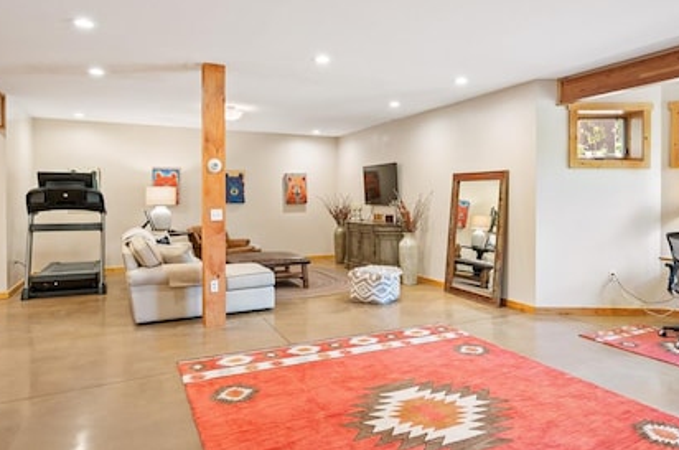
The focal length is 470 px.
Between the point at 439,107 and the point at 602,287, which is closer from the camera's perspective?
the point at 602,287

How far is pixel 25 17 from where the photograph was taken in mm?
3730

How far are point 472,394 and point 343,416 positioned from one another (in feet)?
3.08

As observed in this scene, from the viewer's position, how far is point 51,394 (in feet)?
11.8

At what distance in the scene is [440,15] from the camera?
3.52 metres

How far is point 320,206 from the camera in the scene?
10458 mm

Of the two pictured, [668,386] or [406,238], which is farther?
[406,238]

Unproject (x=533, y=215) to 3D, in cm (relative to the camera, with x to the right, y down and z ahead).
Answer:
(232, -12, 550)

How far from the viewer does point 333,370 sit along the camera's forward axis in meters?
3.91

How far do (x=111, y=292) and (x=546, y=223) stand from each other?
6.07 meters

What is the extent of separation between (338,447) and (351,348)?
172cm

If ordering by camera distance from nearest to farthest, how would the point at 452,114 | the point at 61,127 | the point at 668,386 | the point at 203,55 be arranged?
1. the point at 668,386
2. the point at 203,55
3. the point at 452,114
4. the point at 61,127

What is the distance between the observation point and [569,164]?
542 centimetres

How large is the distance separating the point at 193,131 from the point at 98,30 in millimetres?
5311

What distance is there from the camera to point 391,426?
2.95 meters

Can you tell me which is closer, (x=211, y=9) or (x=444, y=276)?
(x=211, y=9)

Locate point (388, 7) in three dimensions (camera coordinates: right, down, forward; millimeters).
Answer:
(365, -1610, 3395)

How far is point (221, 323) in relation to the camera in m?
5.30

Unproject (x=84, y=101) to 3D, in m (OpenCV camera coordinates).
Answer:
(-3.61, -1.78, 6.93)

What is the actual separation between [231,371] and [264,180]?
21.1ft

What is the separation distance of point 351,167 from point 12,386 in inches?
282

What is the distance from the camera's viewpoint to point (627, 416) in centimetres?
297

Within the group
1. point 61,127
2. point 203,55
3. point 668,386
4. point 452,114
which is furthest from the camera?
point 61,127
